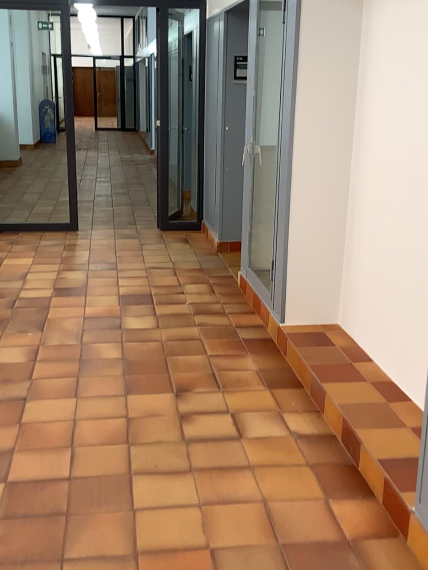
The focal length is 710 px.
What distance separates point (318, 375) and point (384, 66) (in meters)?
1.65

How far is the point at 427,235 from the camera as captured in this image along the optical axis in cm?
310

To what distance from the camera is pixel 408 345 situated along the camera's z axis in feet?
10.9

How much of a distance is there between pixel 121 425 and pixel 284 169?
6.29 ft

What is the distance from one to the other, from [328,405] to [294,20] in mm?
2239

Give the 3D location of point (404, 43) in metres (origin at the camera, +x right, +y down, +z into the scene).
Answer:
(0.91, -1.16, 3.38)

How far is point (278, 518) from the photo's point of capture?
8.62 feet

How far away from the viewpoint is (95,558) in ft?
7.82

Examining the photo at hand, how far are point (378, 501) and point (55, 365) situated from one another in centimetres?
197

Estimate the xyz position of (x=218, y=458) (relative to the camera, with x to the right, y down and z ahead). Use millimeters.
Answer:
(19, 740, 3027)

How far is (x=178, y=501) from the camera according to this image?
2708 mm

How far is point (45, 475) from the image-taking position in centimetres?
286

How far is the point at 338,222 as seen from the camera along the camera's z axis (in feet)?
14.2

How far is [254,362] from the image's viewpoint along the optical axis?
407cm

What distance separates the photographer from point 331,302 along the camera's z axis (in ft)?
14.6

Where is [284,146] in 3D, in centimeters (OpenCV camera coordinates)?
(44, -86, 434)
